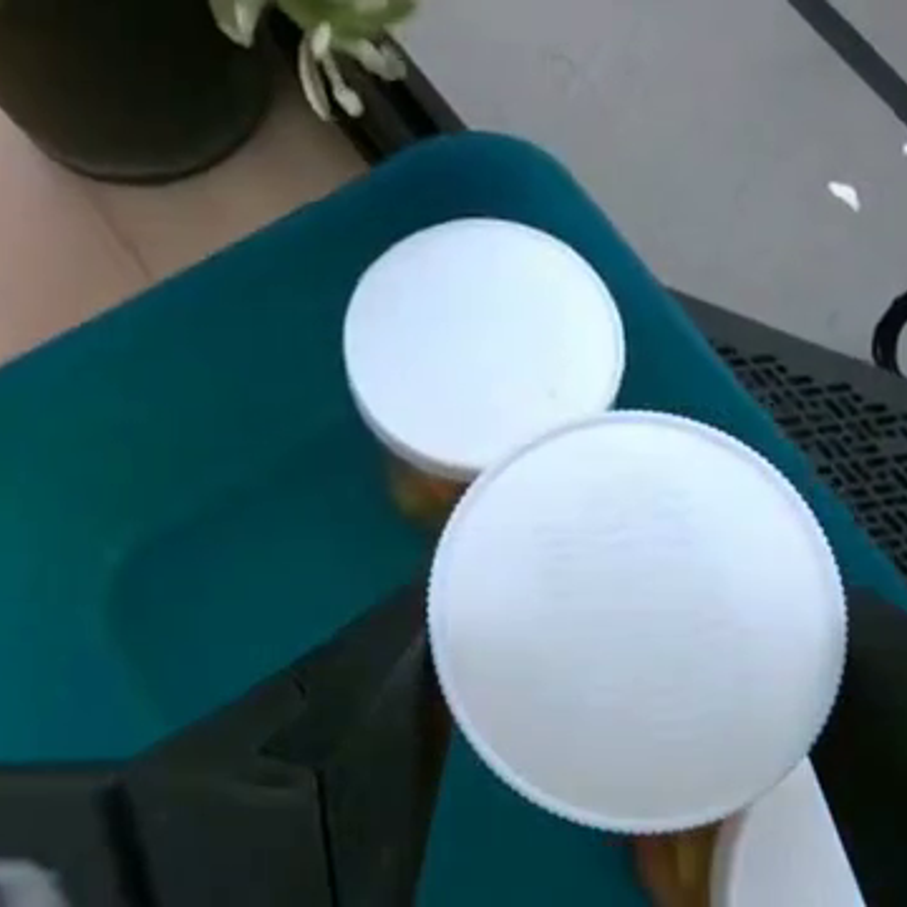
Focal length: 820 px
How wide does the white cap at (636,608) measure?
approximately 44 mm
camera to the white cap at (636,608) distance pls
approximately 86 mm
